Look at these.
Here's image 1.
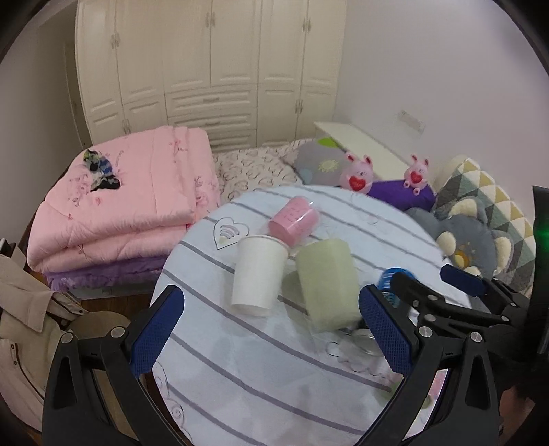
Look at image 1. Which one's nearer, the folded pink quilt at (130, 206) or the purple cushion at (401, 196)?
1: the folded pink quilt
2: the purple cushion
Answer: 1
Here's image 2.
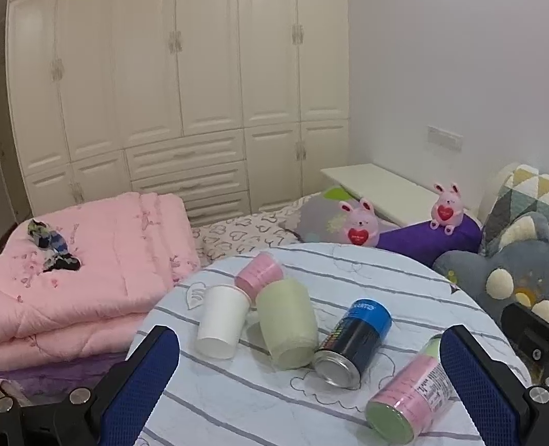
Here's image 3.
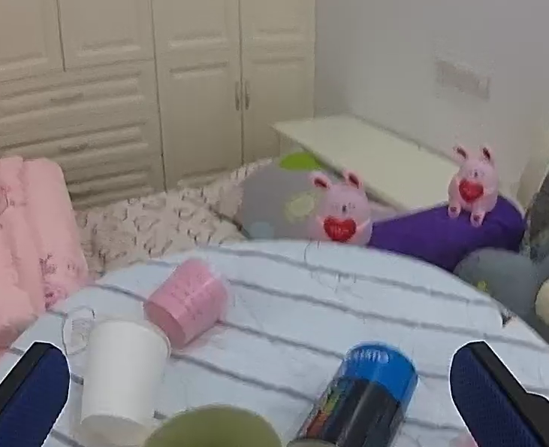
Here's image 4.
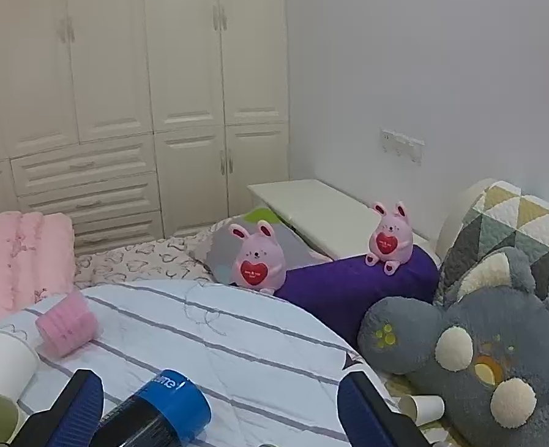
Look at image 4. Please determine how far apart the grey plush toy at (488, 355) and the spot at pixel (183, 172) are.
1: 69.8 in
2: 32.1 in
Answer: 1
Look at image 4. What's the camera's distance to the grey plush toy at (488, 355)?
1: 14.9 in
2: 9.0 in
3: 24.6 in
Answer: 3
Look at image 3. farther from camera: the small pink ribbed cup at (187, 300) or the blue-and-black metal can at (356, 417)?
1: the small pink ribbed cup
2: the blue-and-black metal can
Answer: 1
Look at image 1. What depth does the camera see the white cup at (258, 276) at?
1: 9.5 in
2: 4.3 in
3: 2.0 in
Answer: 1
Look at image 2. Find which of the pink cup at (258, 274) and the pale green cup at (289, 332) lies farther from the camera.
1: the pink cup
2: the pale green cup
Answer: 1
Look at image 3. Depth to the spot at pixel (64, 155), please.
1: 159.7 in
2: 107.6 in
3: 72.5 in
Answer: 3
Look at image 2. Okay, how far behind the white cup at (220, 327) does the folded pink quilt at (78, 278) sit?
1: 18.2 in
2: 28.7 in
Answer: 1
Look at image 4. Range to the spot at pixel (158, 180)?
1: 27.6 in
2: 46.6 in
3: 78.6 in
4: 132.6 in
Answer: 3
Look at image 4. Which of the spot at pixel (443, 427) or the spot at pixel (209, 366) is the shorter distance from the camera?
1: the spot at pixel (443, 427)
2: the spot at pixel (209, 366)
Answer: 2
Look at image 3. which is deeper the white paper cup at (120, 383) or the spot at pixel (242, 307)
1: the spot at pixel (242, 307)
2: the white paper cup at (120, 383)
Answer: 1
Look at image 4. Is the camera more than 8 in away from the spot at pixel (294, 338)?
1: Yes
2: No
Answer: 1
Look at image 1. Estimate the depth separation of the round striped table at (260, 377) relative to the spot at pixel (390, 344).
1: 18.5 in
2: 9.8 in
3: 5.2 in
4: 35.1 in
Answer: 3
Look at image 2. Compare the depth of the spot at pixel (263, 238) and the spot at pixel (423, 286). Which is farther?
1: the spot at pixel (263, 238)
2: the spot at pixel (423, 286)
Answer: 1
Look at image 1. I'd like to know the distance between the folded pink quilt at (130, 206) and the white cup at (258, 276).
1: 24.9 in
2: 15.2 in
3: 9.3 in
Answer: 1
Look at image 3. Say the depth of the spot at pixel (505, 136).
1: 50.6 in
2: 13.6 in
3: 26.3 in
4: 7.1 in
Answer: 1
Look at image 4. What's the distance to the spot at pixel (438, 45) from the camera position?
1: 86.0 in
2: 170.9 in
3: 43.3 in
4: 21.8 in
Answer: 3
